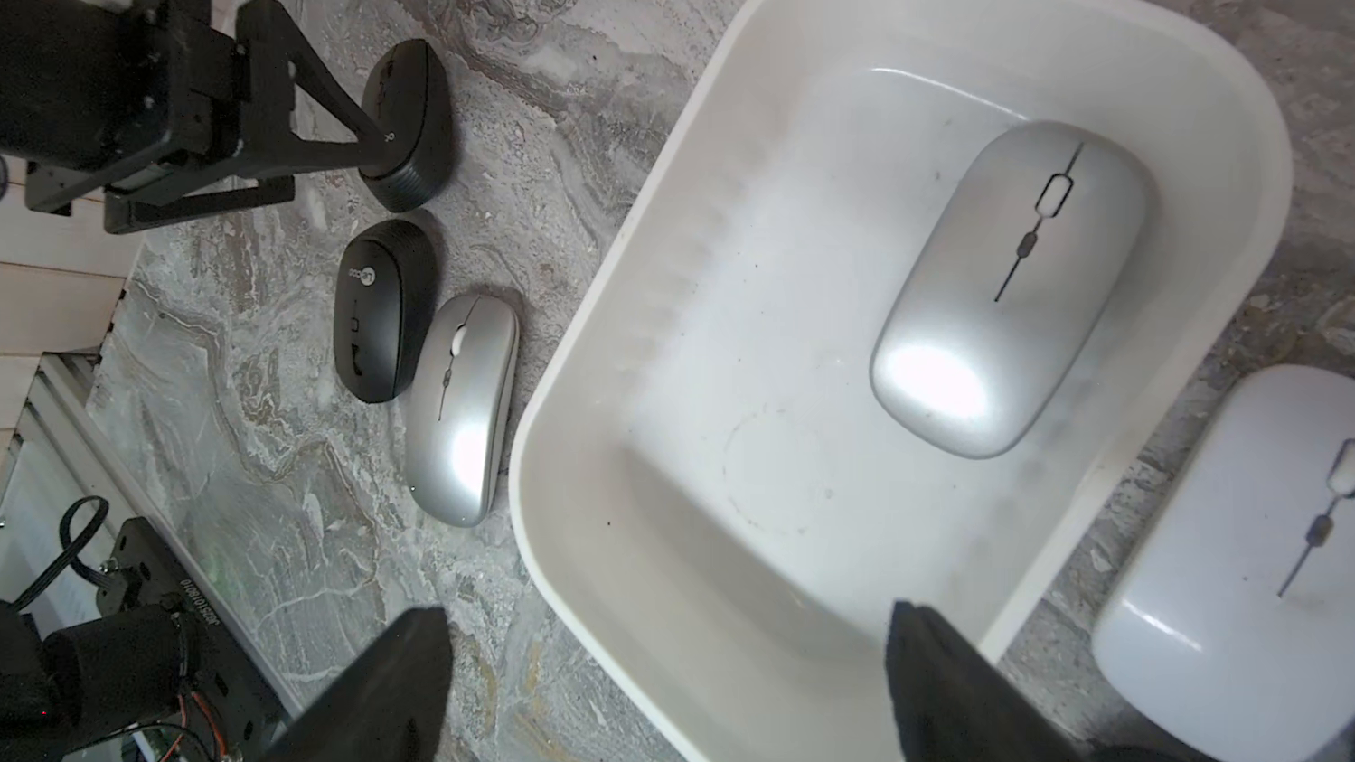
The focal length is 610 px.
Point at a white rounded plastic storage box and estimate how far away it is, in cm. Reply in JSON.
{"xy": [735, 512], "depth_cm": 25.8}
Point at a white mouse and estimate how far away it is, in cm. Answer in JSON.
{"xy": [1277, 587], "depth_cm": 16.8}
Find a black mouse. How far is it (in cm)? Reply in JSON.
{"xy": [385, 283], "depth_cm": 32.6}
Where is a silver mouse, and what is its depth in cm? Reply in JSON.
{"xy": [1024, 257], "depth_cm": 20.4}
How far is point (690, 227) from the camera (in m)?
0.248
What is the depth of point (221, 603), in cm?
39.3
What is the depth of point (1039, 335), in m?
0.202
